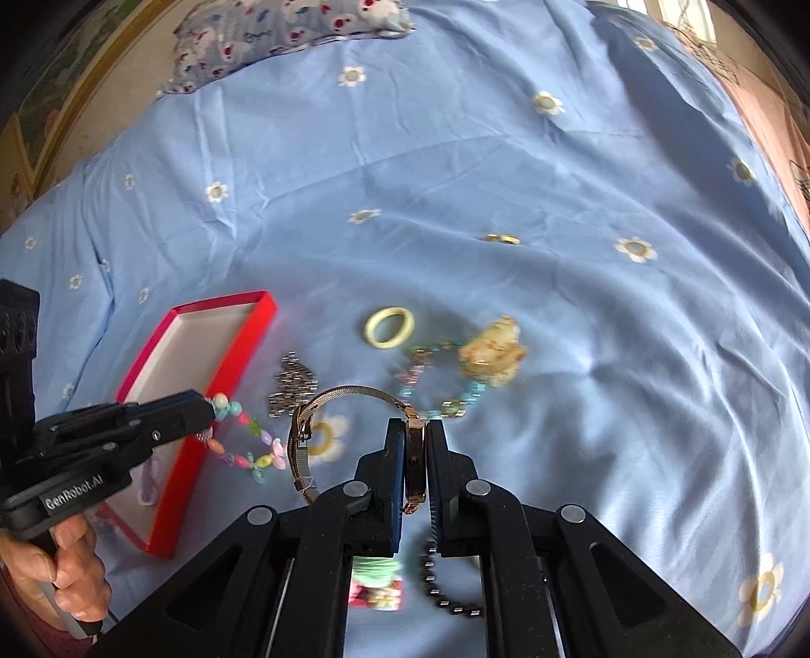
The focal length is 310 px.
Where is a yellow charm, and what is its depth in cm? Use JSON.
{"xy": [493, 355], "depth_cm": 17.8}
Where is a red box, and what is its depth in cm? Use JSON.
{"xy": [201, 348], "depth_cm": 31.4}
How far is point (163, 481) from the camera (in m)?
0.20
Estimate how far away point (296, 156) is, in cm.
43.7
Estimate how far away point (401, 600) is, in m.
0.12
